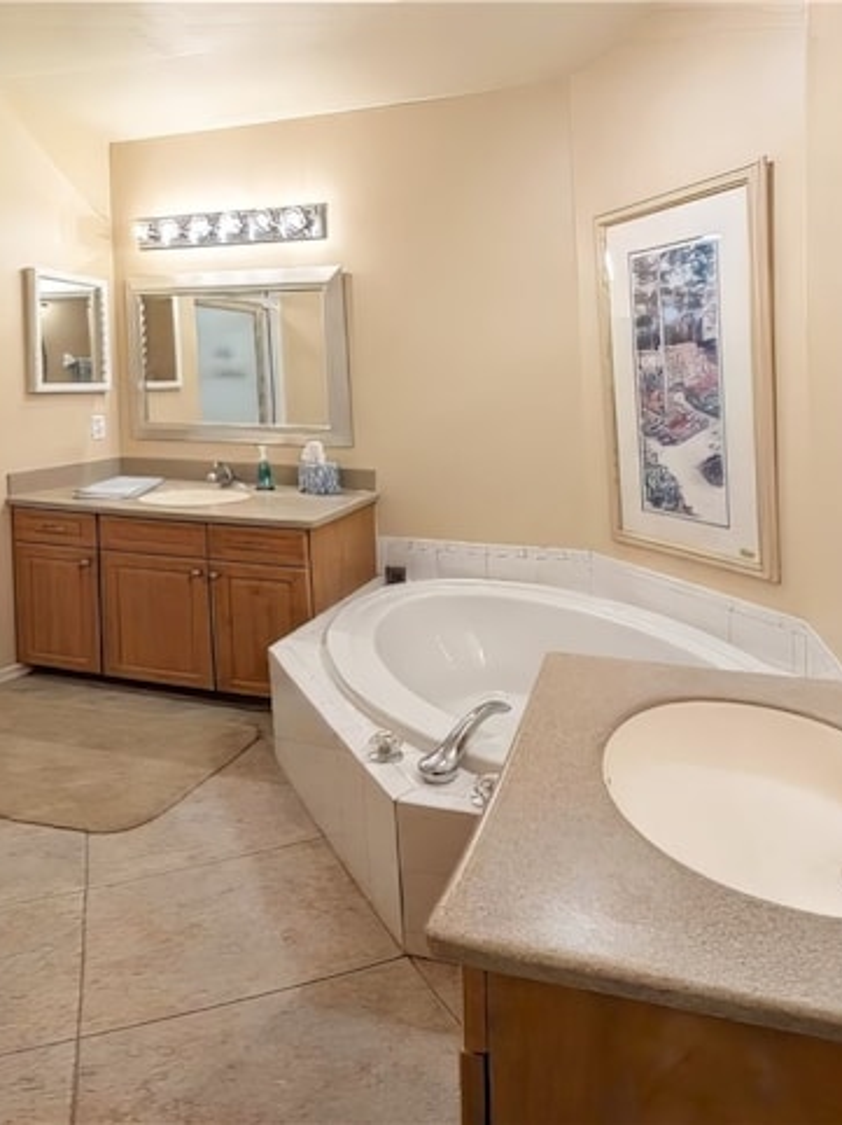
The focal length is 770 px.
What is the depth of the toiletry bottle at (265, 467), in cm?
363.3
